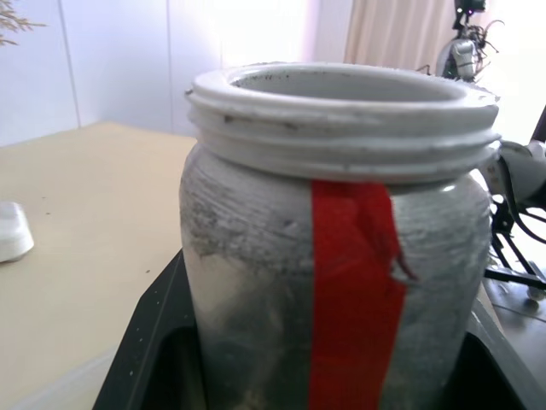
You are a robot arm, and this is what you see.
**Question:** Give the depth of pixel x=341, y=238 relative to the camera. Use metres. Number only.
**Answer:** 0.054

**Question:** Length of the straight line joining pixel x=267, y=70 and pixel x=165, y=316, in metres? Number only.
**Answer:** 0.051

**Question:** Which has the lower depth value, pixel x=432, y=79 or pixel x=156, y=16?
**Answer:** pixel x=432, y=79

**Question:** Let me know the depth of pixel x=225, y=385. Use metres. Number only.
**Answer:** 0.060

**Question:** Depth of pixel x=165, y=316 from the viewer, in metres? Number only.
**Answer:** 0.061

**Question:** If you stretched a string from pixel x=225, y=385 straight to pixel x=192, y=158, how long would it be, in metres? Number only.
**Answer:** 0.042

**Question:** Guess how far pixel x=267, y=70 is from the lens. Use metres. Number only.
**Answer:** 0.067

